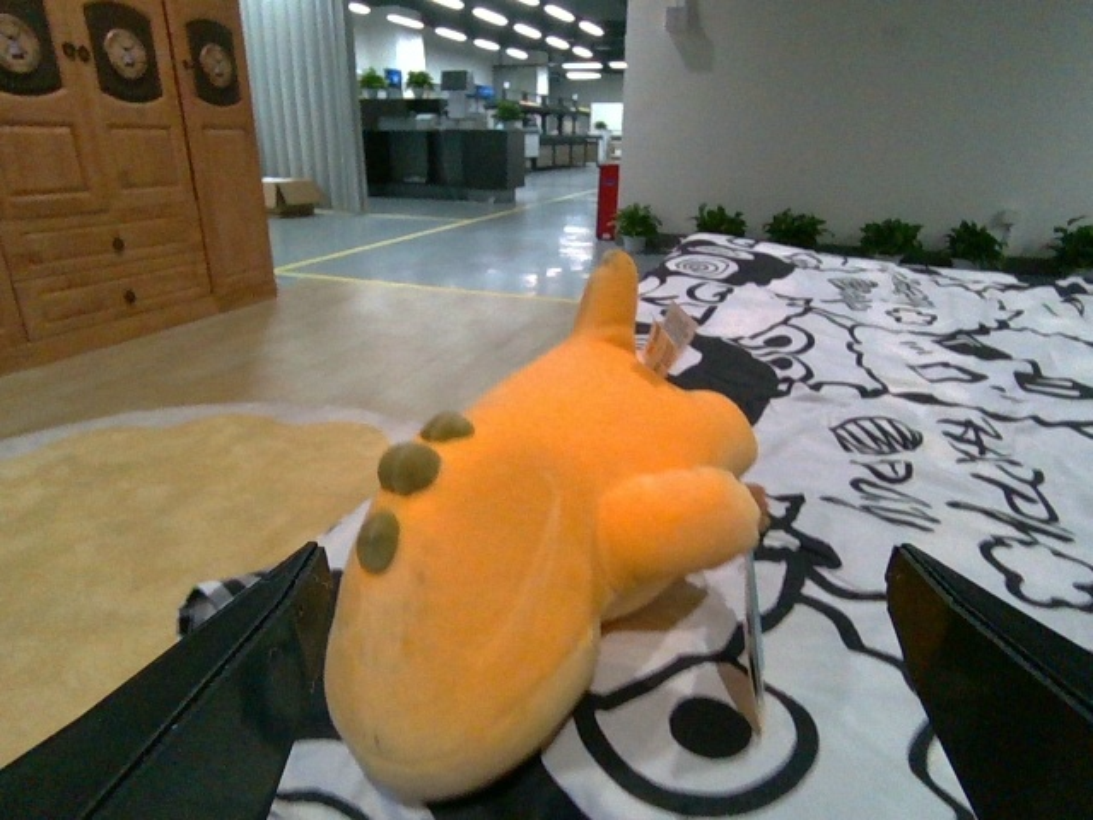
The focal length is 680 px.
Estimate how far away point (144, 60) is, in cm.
238.3
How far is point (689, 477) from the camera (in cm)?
28.2
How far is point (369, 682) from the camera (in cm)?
22.1
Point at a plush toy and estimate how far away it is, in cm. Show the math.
Pixel: (540, 511)
Endpoints: (422, 429), (601, 631)
Size in pixels = sqrt((601 - 422)^2 + (631 - 429)^2) = 270 px
True size ≈ 11.0 cm
Depth = focal length * true size / size in pixels = 680 * 11.0 / 270 = 27.7 cm
